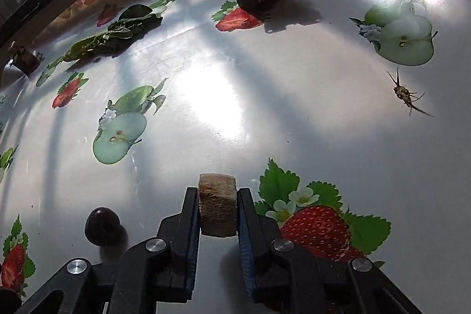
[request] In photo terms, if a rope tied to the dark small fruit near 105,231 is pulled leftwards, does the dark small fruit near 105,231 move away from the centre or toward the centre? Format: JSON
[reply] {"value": "away from the centre"}
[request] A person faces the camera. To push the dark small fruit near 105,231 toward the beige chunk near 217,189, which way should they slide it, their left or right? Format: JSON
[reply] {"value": "left"}
